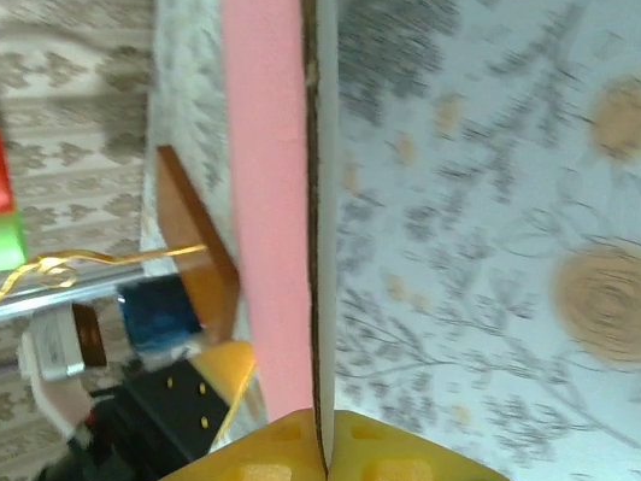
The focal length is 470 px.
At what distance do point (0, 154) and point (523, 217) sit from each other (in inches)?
17.92

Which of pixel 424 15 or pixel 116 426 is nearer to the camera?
pixel 424 15

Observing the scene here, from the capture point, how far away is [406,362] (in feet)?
0.794

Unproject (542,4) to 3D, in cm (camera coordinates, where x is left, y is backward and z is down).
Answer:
(-6.9, -14.6, -7.3)

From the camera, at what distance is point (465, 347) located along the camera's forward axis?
20.3 centimetres

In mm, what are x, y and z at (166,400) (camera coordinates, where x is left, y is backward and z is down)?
(80, -241, 83)

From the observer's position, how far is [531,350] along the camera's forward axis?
17.4 centimetres

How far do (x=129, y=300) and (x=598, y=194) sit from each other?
0.492 m

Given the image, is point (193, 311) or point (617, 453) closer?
point (617, 453)

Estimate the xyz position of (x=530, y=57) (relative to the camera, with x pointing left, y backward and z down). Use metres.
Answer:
(-0.068, -0.153, -0.059)

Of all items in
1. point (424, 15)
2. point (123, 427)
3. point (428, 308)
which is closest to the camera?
point (424, 15)

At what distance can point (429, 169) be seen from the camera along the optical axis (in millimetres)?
201

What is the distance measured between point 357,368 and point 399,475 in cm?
22.0

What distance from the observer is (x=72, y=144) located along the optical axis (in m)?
0.619

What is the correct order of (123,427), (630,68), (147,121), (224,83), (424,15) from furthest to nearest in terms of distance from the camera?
(147,121), (224,83), (123,427), (424,15), (630,68)

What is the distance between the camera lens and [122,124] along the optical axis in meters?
0.626

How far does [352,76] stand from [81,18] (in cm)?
38.6

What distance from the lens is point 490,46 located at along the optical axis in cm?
16.4

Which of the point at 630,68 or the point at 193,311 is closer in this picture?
the point at 630,68

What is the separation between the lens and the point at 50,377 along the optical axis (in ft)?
0.840

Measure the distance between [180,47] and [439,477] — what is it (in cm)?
46.3

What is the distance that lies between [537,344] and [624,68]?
0.312ft

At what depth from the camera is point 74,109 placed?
573 millimetres
